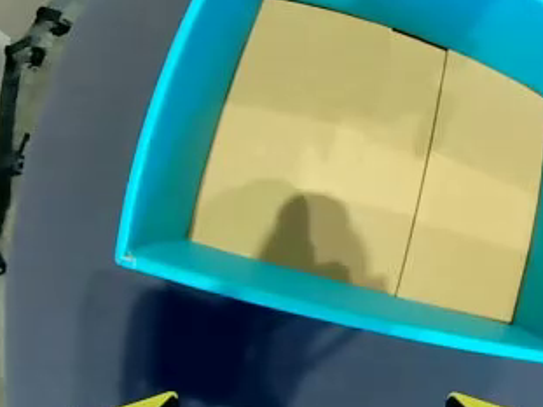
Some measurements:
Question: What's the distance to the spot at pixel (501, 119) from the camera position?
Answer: about 34.7 cm

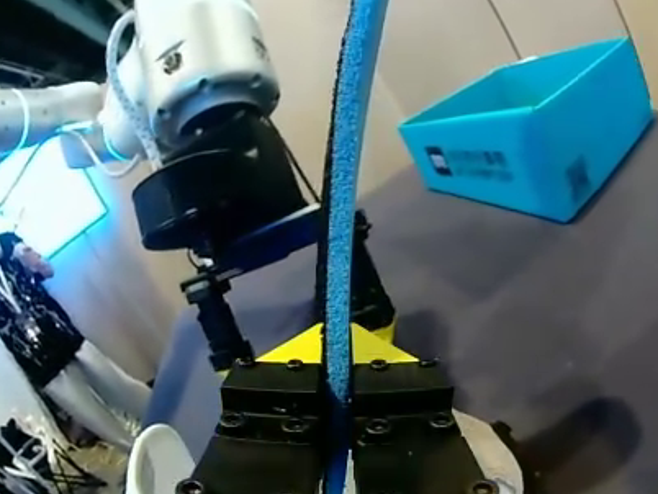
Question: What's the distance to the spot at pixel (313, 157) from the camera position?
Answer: about 159.8 cm

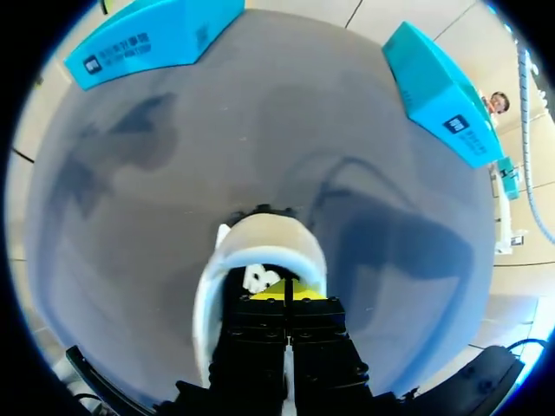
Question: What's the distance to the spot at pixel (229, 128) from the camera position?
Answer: about 19.6 cm

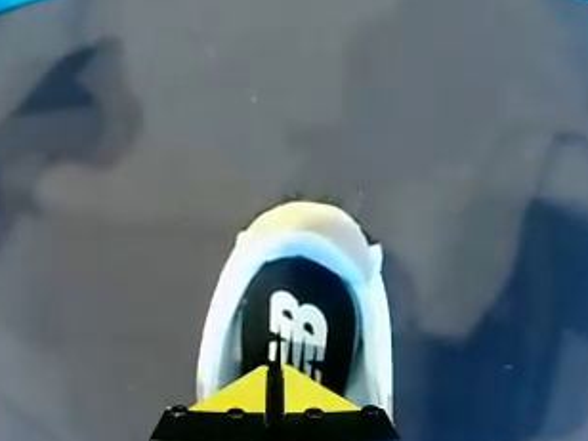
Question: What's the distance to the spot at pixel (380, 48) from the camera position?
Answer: about 28.7 cm

